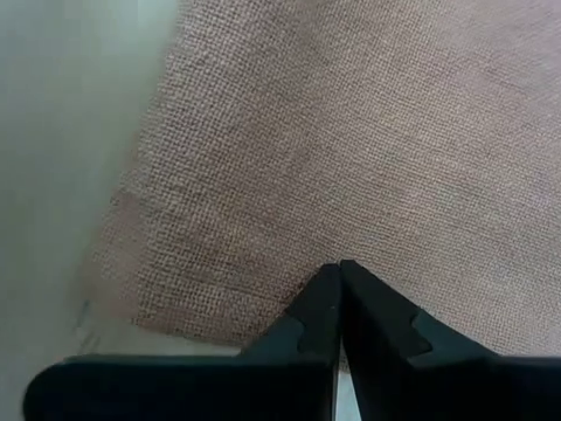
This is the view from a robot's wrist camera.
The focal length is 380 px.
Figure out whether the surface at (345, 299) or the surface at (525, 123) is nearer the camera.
The surface at (345, 299), by the look of it.

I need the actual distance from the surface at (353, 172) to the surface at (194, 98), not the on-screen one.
Around 4.8 cm, point to point.

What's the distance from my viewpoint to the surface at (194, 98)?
Depth: 10.5 cm.

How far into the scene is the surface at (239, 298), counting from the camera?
10.8 cm from the camera.

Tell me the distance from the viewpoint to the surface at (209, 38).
I'd say 10.4 cm.

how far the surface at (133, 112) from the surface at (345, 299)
roughly 7.4 cm

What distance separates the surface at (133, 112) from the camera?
It's about 10.5 cm away.

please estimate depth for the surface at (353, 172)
Maybe 10.8 cm.

